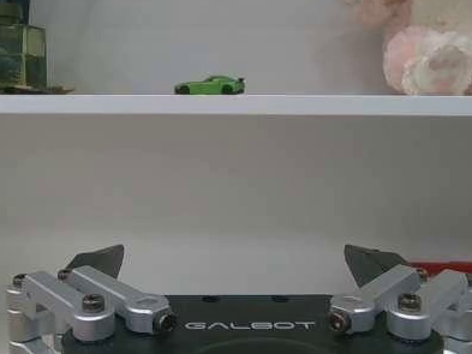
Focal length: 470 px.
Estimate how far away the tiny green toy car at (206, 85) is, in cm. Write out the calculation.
True size ≈ 7.6 cm
Opposite edges: (178, 85), (244, 85)
Size in the image = 244 − 178 = 66 px
Depth = focal length × true size / size in the image = 470 × 7.6 / 66 = 54.1 cm
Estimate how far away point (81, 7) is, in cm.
69.6
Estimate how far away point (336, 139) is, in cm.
67.3
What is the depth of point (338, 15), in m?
0.656
